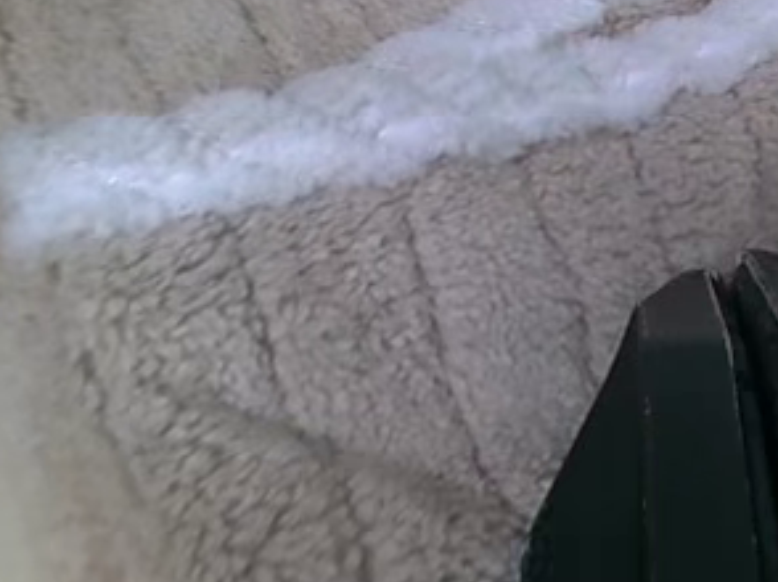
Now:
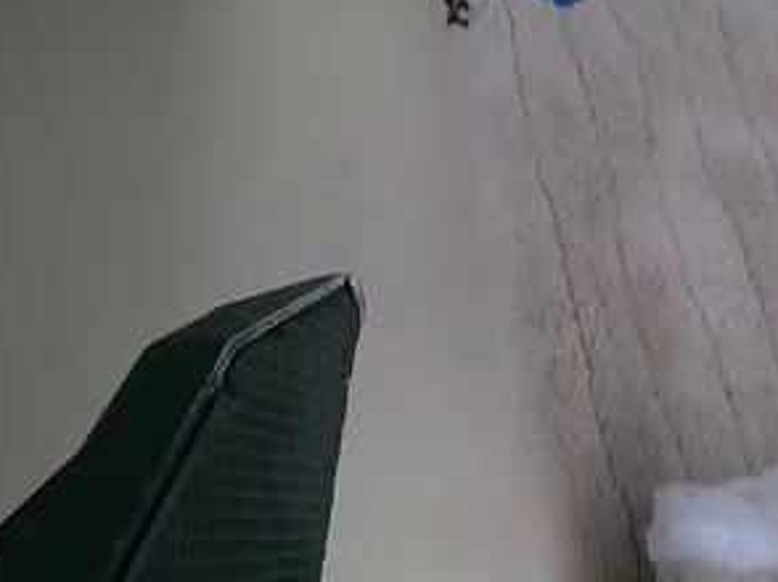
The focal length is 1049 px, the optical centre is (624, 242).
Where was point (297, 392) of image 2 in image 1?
on the gripper
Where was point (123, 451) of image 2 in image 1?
on the gripper
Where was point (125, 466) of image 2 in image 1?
on the gripper
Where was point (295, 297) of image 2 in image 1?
on the gripper
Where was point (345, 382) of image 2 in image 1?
on the gripper
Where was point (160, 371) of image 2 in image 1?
on the gripper
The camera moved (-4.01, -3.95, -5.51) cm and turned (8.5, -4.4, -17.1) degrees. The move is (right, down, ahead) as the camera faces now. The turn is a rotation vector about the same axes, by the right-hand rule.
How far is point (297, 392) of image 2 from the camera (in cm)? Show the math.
Match in image 1: it moves with the camera, so can't triangulate
Depth ≈ 8.3 cm
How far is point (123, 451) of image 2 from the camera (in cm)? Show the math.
Match in image 1: it moves with the camera, so can't triangulate
Depth ≈ 6.5 cm
